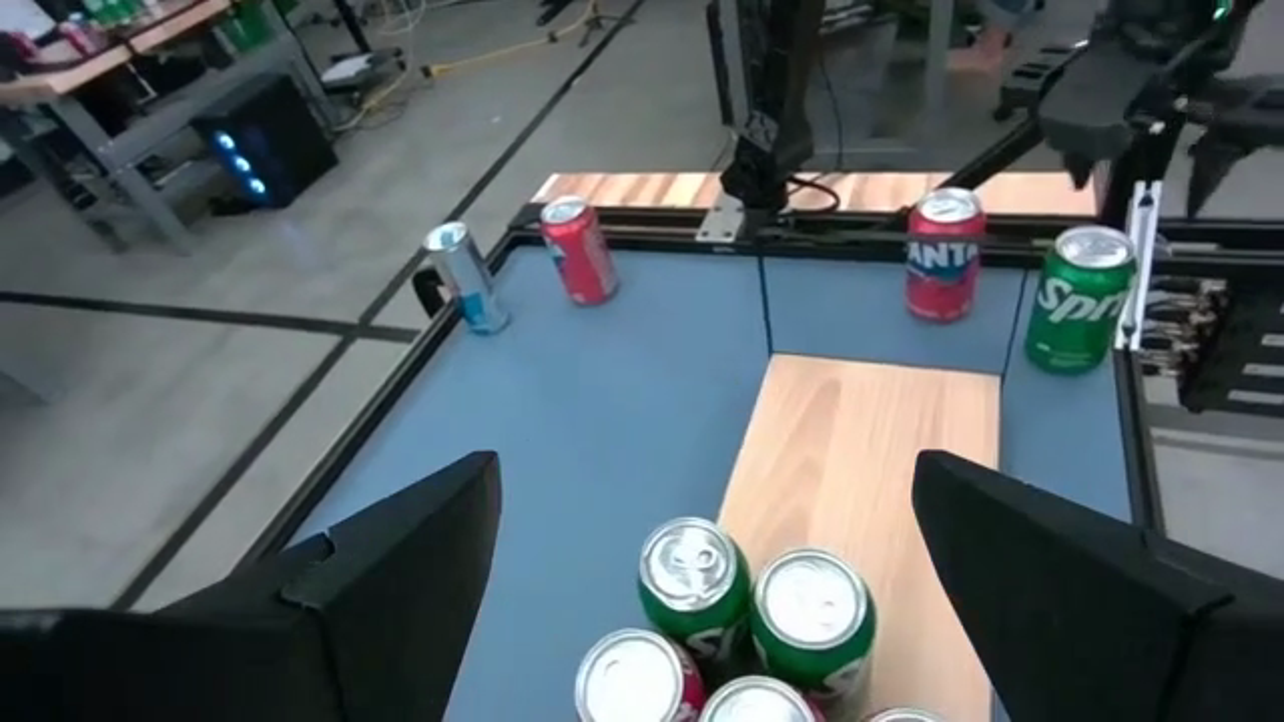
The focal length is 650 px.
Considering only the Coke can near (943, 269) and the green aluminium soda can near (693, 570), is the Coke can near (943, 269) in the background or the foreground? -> the background
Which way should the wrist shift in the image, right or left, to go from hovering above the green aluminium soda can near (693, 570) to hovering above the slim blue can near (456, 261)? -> left
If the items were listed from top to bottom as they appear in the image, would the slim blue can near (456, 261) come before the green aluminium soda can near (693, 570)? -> yes
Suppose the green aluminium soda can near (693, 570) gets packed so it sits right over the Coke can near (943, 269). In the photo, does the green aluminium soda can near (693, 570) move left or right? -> right
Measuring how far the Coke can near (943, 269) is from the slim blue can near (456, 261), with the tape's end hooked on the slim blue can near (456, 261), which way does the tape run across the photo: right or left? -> right
